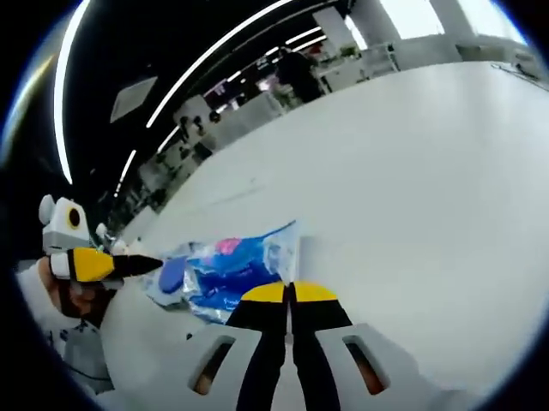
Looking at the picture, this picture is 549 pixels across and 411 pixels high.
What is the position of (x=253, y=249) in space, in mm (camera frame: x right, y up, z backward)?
(-31, -50, -181)

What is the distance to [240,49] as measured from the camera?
3.843m

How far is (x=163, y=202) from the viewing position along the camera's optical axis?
429.6 cm

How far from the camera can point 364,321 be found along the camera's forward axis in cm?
9.1

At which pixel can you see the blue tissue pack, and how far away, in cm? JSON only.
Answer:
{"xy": [225, 270], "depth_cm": 17.5}

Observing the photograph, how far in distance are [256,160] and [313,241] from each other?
33.1cm

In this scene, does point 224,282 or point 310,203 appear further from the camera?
point 310,203

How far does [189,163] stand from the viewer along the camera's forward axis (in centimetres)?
400.1

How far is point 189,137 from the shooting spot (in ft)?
9.915

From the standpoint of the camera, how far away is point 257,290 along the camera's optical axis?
0.309ft

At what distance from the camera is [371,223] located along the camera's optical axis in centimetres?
14.6

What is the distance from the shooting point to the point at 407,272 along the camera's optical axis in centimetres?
9.8

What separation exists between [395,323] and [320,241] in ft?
0.330

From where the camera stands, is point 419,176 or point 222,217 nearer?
point 419,176

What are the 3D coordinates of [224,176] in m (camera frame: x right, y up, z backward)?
(-0.174, 0.071, -0.511)

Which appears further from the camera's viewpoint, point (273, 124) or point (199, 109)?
point (199, 109)

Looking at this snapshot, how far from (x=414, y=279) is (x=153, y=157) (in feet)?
17.894

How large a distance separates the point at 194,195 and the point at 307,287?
57.2 centimetres
